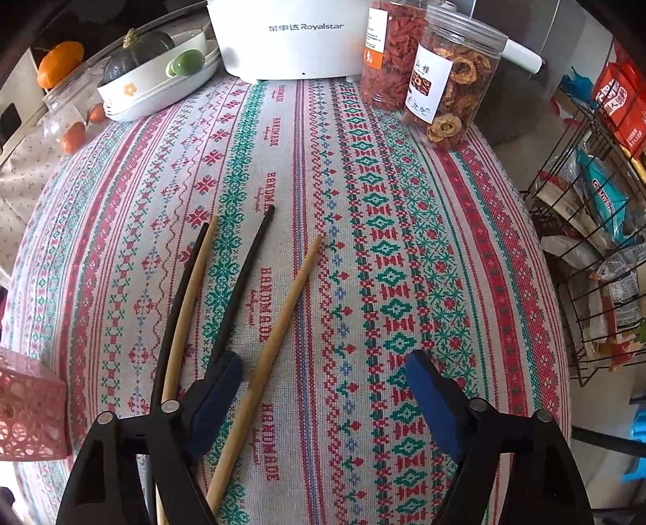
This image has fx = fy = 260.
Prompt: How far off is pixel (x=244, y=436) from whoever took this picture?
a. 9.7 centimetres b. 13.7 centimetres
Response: a. 9.7 centimetres

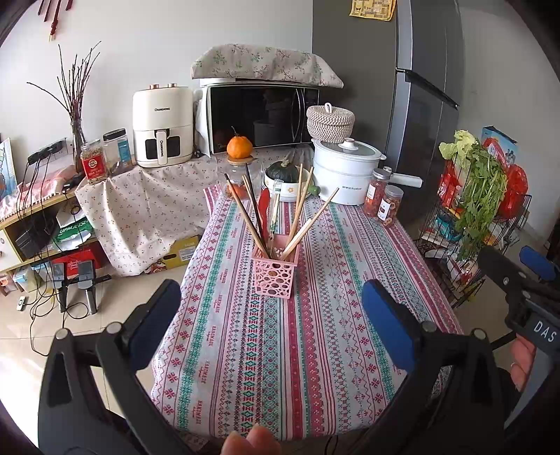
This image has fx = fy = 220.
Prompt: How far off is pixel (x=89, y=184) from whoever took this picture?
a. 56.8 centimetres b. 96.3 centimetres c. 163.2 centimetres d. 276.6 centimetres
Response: a. 56.8 centimetres

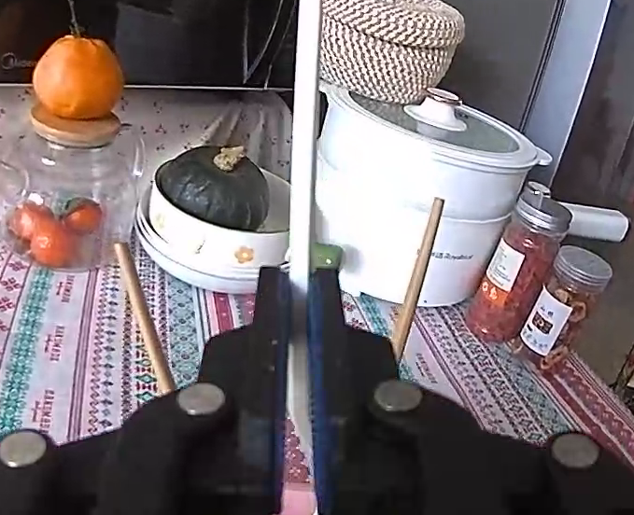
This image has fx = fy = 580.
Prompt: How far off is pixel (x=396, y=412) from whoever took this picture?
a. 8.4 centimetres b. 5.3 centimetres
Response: a. 8.4 centimetres

